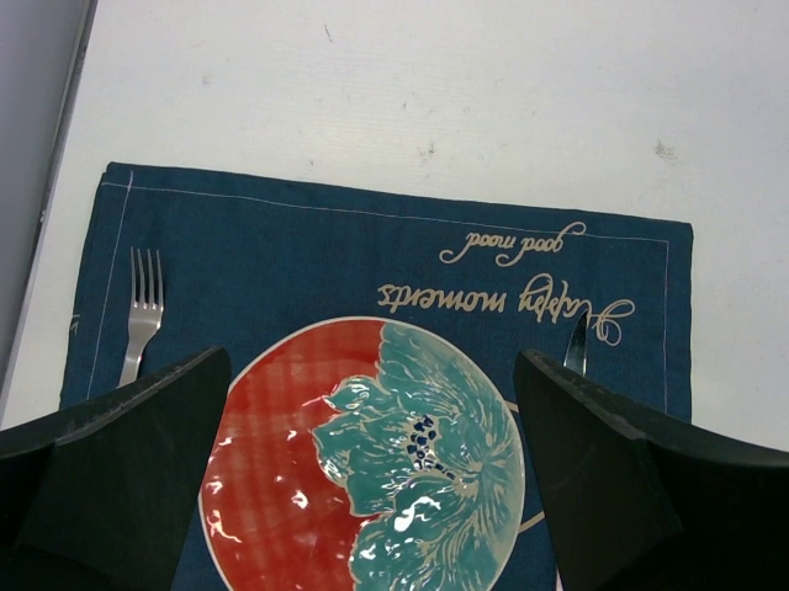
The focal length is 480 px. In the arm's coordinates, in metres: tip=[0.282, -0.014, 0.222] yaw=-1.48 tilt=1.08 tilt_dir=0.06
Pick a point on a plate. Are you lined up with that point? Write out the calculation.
Plate: pixel (372, 353)
Going straight down, the gripper lands at: (365, 382)
Gap right in the image ≈ 0.004 m
Gap up in the image ≈ 0.019 m
Image right, in the arm's axes = (cos(yaw), sin(yaw)) = (cos(-1.48), sin(-1.48)) = (0.091, -0.996)
Image up, in the arm's axes = (-sin(yaw), cos(yaw)) = (0.996, 0.091)
Move = gap right · image right + gap up · image up = 0.004 · (0.091, -0.996) + 0.019 · (0.996, 0.091) = (0.019, -0.002) m
New position = tip + move = (0.282, -0.014) + (0.019, -0.002) = (0.301, -0.016) m
Distance to move = √(0.019² + (-0.002)²) = 0.019 m
Lined up (within 0.02 m)? 0.019 < 0.02, so yes
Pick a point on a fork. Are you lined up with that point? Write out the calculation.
Fork: pixel (142, 314)
Going straight down, the gripper lands at: (365, 382)
Gap right in the image ≈ -0.164 m
Gap up in the image ≈ 0.048 m
Image right, in the arm's axes = (cos(yaw), sin(yaw)) = (cos(-1.48), sin(-1.48)) = (0.091, -0.996)
Image up, in the arm's axes = (-sin(yaw), cos(yaw)) = (0.996, 0.091)
Move = gap right · image right + gap up · image up = -0.164 · (0.091, -0.996) + 0.048 · (0.996, 0.091) = (0.033, 0.168) m
New position = tip + move = (0.282, -0.014) + (0.033, 0.168) = (0.315, 0.154) m
Distance to move = √(0.033² + 0.168²) = 0.171 m
Lined up (within 0.02 m)? 0.171 ≥ 0.02, so no
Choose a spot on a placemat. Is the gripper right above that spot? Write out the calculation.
Placemat: pixel (308, 234)
Going straight down, the gripper lands at: (365, 382)
Gap right in the image ≈ -0.045 m
Gap up in the image ≈ 0.111 m
Image right, in the arm's axes = (cos(yaw), sin(yaw)) = (cos(-1.48), sin(-1.48)) = (0.091, -0.996)
Image up, in the arm's axes = (-sin(yaw), cos(yaw)) = (0.996, 0.091)
Move = gap right · image right + gap up · image up = -0.045 · (0.091, -0.996) + 0.111 · (0.996, 0.091) = (0.106, 0.055) m
New position = tip + move = (0.282, -0.014) + (0.106, 0.055) = (0.388, 0.041) m
Distance to move = √(0.106² + 0.055²) = 0.119 m
Lined up (within 0.02 m)? 0.119 ≥ 0.02, so no
